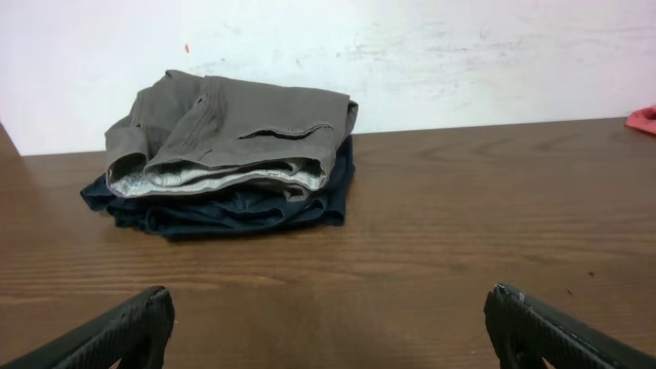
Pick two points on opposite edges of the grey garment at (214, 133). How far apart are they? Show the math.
True size ≈ 26.5 cm
Edge pixels: (106, 133), (346, 135)
Size in the image = sqrt((346 - 106)^2 + (135 - 133)^2) = 240 px
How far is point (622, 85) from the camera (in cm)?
59.7
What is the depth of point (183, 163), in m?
0.334
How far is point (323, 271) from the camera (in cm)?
33.3
